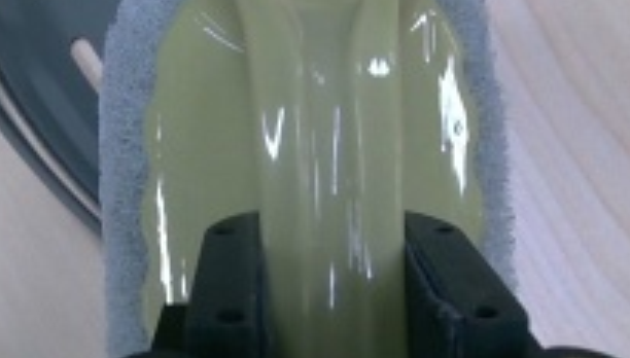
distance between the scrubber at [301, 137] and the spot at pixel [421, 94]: 38 millimetres
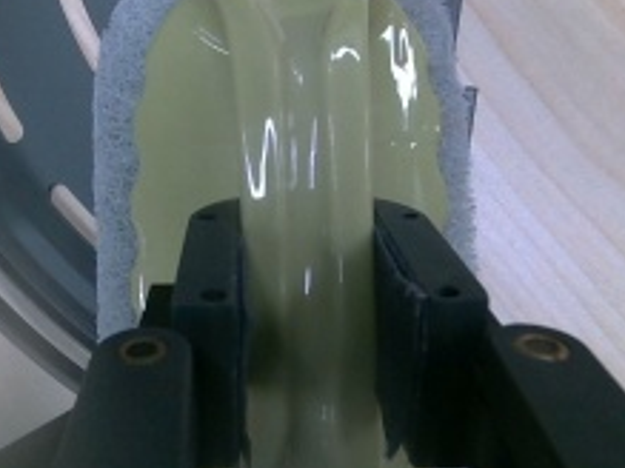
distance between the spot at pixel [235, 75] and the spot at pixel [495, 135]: 143 millimetres
